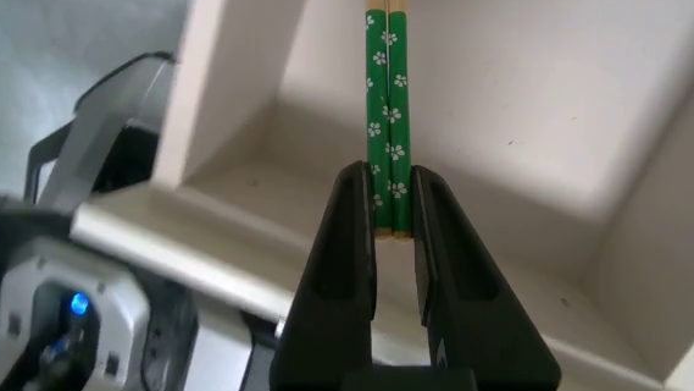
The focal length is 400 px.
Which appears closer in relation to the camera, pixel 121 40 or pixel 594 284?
pixel 594 284

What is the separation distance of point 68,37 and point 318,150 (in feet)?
2.217

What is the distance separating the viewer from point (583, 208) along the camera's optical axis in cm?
33.7

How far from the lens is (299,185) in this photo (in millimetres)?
337

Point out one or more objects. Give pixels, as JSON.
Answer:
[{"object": "chopsticks", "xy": [386, 116]}]

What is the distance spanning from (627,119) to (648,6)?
0.083m

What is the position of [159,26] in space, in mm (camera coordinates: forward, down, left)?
(713, -302, 334)

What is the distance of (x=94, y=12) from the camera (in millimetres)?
728

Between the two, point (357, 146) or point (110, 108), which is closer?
point (357, 146)

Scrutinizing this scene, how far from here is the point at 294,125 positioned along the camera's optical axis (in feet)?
1.202

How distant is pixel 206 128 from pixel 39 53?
29.95 inches

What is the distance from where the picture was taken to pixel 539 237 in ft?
1.163

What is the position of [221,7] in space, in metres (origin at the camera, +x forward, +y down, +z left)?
(0.213, -0.100, 0.067)

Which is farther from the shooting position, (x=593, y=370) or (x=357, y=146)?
(x=357, y=146)

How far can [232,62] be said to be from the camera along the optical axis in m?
0.251

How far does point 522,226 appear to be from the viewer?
1.165 feet

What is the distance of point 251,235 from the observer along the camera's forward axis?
9.64 inches
